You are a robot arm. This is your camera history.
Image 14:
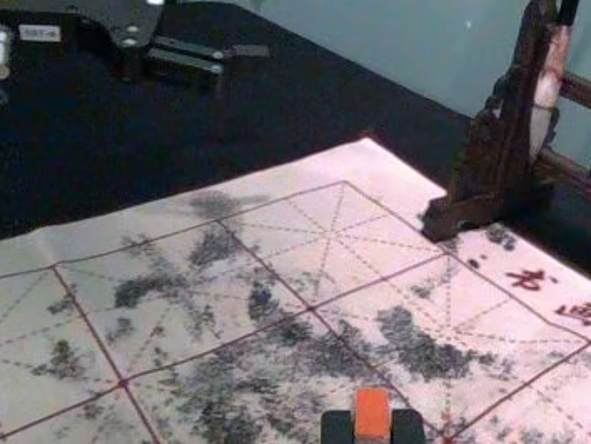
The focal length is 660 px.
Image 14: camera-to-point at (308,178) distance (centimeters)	45.4
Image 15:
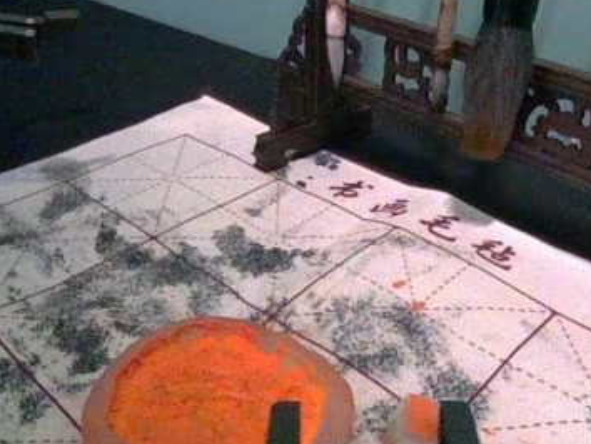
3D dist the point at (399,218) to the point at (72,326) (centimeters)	18.7
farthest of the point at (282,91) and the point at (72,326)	point at (282,91)
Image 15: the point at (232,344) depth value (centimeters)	27.3
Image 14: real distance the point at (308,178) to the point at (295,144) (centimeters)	5.3
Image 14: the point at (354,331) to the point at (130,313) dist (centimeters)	11.1
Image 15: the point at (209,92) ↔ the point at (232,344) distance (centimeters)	33.9
